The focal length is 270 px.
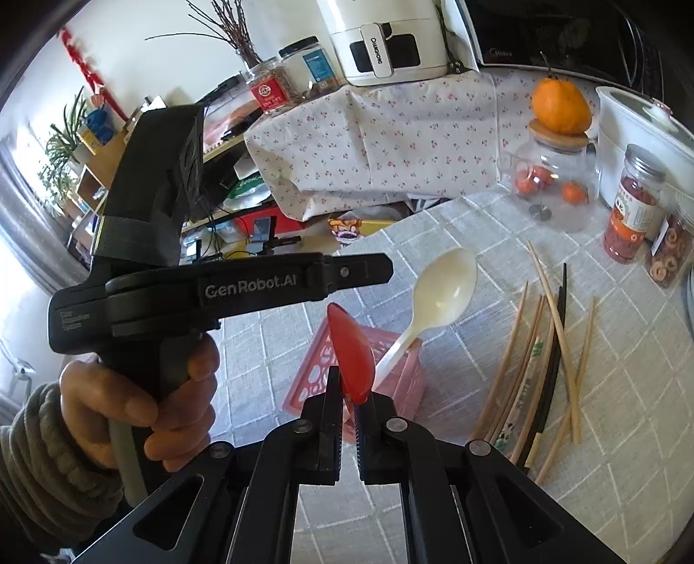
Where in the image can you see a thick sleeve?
(39, 456)

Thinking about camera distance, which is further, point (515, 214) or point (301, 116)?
point (301, 116)

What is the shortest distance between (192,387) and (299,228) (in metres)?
0.86

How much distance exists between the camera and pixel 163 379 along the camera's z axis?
90 millimetres

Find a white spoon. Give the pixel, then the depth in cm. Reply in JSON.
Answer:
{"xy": [438, 295], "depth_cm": 15.5}

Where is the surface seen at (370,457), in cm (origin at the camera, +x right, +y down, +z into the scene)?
(0.7, 4.7, 7.3)

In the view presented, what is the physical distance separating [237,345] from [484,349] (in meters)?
0.32

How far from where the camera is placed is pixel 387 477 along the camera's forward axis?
7.0 cm

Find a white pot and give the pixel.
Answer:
[638,139]

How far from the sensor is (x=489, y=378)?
220mm

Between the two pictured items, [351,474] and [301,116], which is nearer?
[351,474]

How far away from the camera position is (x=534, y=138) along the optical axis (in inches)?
8.53

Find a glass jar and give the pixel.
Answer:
(551, 191)

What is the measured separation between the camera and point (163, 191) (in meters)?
0.08

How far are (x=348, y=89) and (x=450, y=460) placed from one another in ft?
2.01

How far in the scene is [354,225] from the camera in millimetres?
620

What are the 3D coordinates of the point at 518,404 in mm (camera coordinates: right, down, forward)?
(152, 89, 192)

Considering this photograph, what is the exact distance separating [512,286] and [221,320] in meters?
0.42

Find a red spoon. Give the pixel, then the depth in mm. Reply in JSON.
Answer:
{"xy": [351, 352], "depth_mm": 122}

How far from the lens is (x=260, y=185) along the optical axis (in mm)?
659

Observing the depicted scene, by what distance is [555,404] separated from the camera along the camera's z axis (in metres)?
0.18

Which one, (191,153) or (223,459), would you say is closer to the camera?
(223,459)

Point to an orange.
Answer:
(560, 109)
